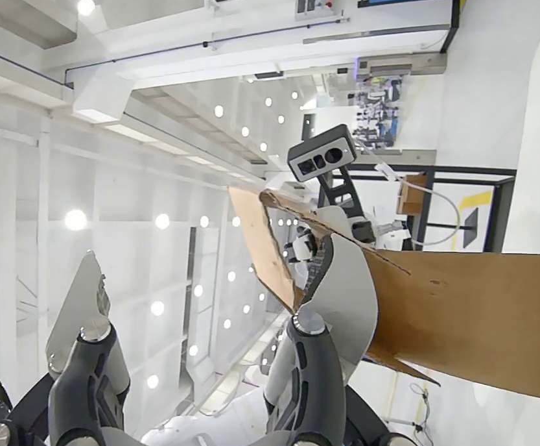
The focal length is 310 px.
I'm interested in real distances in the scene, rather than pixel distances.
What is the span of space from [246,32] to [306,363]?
13.559 feet

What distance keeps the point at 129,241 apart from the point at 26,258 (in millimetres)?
1349

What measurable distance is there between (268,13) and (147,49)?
142.3 cm

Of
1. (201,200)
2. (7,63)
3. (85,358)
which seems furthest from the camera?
(201,200)

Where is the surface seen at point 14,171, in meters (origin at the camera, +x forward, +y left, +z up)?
(3.214, 3.044, 0.624)

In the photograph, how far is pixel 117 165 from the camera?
428.9cm

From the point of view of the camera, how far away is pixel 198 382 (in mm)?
5155

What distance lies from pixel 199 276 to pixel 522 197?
205.52 inches

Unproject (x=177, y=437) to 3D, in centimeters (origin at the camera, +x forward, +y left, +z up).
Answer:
(53.4, 17.6, -41.1)

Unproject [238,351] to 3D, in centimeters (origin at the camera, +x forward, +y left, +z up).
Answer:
(619.6, 71.6, -267.4)

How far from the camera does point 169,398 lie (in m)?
4.582

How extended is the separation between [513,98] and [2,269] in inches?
190.62

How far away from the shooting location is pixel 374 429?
82 mm

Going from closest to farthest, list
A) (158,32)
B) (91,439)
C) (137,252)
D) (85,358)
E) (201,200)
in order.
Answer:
1. (91,439)
2. (85,358)
3. (158,32)
4. (137,252)
5. (201,200)

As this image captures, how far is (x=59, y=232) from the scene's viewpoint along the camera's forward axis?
3.534m

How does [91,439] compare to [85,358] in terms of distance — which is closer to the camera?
[91,439]

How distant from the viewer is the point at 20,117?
10.980 feet

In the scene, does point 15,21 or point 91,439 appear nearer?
point 91,439

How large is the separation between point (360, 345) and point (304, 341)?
0.020 meters

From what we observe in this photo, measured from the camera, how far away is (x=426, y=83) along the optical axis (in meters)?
4.421

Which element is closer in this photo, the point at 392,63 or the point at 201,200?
the point at 392,63

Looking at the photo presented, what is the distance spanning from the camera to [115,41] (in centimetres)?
349.8

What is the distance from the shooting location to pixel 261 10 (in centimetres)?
362.4
